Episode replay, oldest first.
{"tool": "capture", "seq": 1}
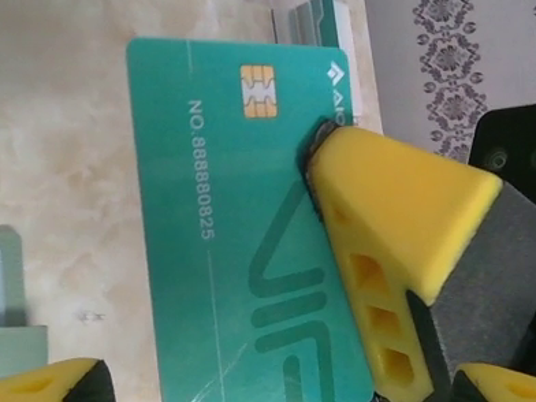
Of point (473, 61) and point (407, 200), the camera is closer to point (407, 200).
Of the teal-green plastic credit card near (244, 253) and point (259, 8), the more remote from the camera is point (259, 8).
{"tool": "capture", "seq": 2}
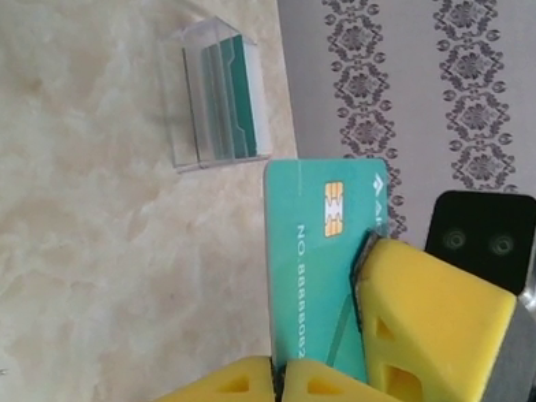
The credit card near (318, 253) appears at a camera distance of 4 in.
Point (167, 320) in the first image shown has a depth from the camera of 4 in.
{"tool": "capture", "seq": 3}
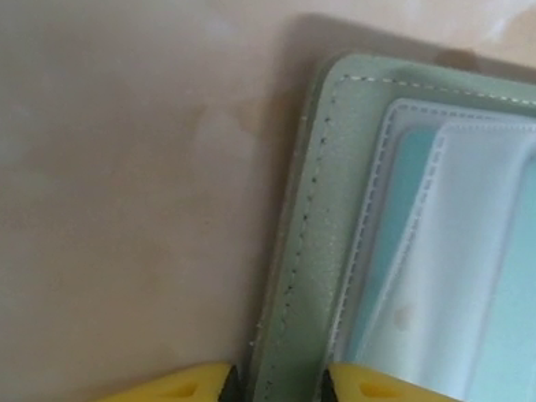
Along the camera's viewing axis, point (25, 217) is 3 in out.
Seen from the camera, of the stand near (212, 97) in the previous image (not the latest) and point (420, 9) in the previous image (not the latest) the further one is point (420, 9) in the previous image (not the latest).
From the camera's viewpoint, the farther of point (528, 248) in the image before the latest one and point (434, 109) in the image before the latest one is point (434, 109) in the image before the latest one.
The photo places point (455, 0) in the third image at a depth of 3 in.
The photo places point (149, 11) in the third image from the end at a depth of 12 in.
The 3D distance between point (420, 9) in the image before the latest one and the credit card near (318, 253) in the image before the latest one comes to 24 in.
